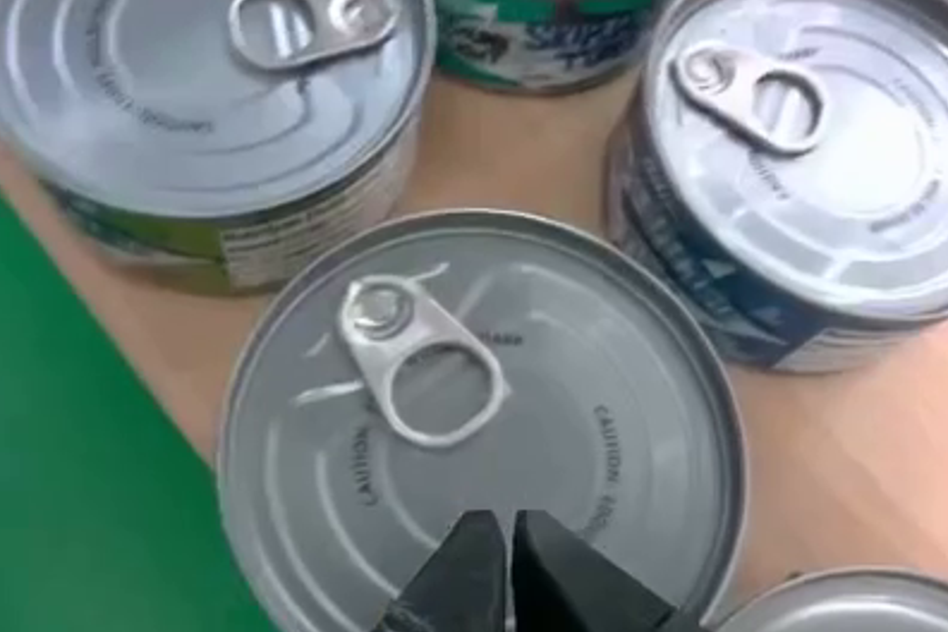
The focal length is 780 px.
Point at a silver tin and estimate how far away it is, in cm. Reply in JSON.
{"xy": [527, 41], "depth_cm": 16.6}
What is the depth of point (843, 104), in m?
0.153
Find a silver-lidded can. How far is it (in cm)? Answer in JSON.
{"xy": [829, 180], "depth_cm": 14.7}
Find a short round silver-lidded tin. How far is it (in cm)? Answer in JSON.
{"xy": [606, 444], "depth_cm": 14.0}
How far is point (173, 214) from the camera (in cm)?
13.0
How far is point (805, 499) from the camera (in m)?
0.160
